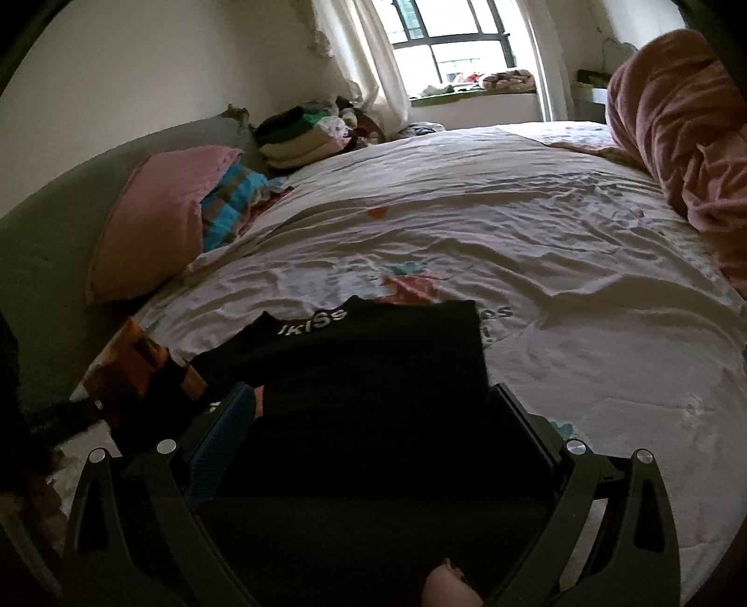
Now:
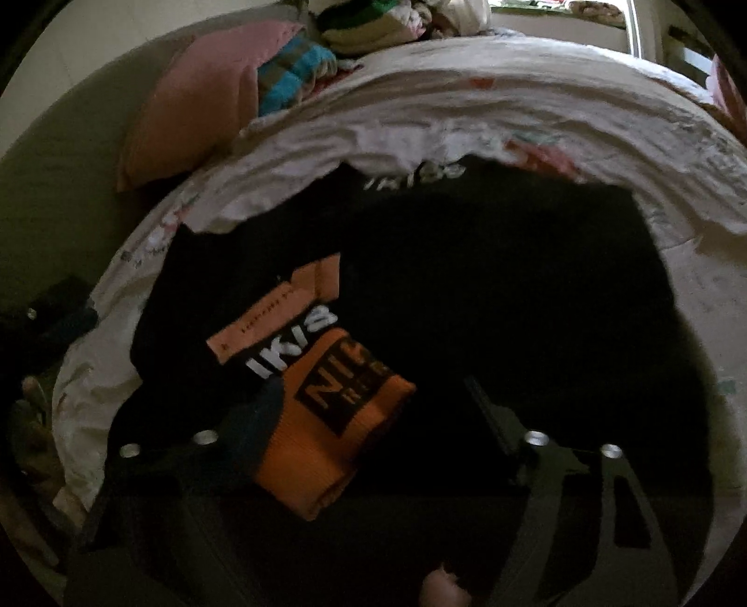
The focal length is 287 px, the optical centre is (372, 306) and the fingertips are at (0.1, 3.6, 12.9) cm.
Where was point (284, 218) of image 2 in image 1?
[227, 353]
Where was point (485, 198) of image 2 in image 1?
[362, 331]
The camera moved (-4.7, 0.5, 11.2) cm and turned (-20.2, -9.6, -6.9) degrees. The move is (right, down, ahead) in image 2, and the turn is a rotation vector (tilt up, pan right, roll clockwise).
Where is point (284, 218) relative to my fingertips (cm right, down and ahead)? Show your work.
Match in image 1: (227, 353)
Lens distortion: too large to triangulate
Estimated depth ≈ 26.5 cm
Right of the camera ≈ -8.6 cm
Down from the camera ≈ -8.7 cm
From the fingertips = (right, down, depth) - fingertips = (-8.6, -8.7, 26.5) - (0.1, 3.6, 12.9) = (-8.7, -12.3, 13.6) cm
Is that point where the fingertips would close? no
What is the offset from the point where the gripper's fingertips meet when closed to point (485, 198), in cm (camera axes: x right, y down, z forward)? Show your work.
Match in image 1: (362, 331)
Lens distortion: too large to triangulate
Estimated depth ≈ 19.1 cm
Right of the camera ≈ 8.5 cm
Down from the camera ≈ -8.1 cm
From the fingertips = (right, down, depth) - fingertips = (8.5, -8.1, 19.1) - (0.1, 3.6, 12.9) = (8.4, -11.7, 6.2) cm
Is that point where the fingertips would close? no
